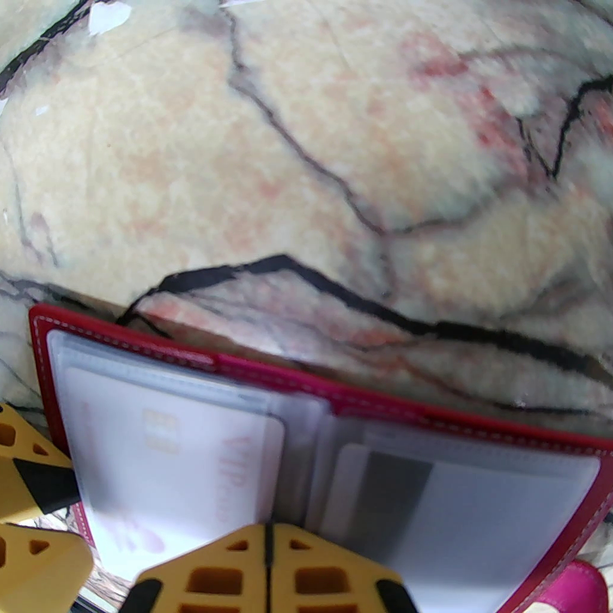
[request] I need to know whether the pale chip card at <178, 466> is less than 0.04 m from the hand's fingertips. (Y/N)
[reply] Y
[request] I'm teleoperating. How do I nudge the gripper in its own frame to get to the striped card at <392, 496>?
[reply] right: 0.022 m / up: 0.018 m / back: 0.011 m
